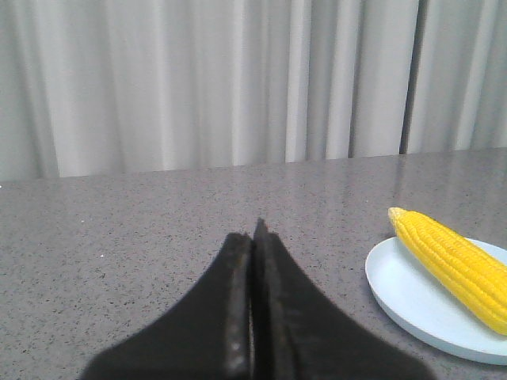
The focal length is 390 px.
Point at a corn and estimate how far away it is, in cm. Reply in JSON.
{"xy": [472, 275], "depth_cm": 34.9}
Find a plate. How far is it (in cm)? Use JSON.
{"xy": [413, 297], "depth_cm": 38.4}
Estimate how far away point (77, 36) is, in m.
0.629
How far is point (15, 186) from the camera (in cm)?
66.3
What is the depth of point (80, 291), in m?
0.399
